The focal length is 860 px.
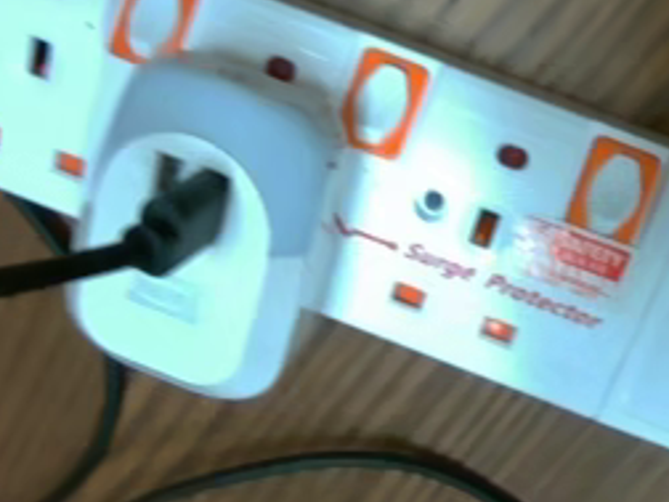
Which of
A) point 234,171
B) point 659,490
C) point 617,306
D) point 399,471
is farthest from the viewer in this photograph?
point 399,471

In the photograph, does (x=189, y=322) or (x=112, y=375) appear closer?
(x=189, y=322)

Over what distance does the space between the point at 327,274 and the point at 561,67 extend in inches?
2.92

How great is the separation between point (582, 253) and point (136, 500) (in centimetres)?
16.5

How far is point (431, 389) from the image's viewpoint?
236mm

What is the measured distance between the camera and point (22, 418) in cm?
27.8

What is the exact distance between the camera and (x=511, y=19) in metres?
0.202

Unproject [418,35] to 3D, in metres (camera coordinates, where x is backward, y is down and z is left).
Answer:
(-0.209, -0.052, -0.021)

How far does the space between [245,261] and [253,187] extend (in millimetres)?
16

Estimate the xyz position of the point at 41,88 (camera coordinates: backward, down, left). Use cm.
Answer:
(-21.2, -3.7, 6.6)

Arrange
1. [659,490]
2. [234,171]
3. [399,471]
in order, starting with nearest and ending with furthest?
1. [234,171]
2. [659,490]
3. [399,471]

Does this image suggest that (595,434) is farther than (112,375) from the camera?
No

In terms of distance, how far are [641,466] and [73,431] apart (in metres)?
0.169

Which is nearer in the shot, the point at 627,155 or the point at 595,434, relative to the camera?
the point at 627,155

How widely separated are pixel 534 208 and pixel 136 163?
8.3 cm

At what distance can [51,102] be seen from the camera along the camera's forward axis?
0.212 m

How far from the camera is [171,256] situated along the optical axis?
15.6cm

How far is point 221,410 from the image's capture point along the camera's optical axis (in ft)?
0.844

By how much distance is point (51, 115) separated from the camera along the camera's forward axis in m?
0.213

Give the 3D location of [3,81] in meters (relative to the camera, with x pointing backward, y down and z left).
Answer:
(-0.215, -0.039, 0.075)

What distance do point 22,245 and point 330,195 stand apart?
0.105 meters

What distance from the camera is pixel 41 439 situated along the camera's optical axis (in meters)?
0.278

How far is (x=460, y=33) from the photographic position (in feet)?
0.676
